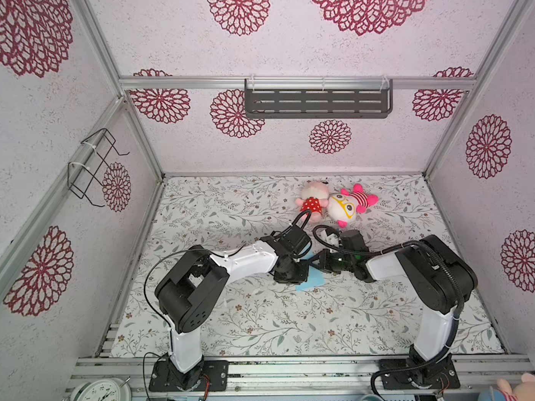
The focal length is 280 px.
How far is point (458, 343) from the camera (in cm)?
81.2
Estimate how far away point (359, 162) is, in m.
1.25
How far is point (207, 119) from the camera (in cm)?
107.5
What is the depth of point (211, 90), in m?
0.99
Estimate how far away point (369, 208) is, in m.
1.11
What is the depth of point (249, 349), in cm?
80.1
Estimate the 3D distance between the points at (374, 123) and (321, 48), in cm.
36.5
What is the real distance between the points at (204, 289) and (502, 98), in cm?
101.4
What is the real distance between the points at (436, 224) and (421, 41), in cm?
63.7
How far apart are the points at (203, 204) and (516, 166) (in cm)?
104.9
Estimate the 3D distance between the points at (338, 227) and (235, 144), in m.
0.53
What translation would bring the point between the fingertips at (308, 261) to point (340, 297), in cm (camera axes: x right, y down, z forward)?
9.7, 9.7, -7.4
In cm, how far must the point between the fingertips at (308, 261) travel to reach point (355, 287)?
17.4
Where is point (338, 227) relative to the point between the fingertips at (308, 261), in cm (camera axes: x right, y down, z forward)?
11.7, -11.2, 6.5
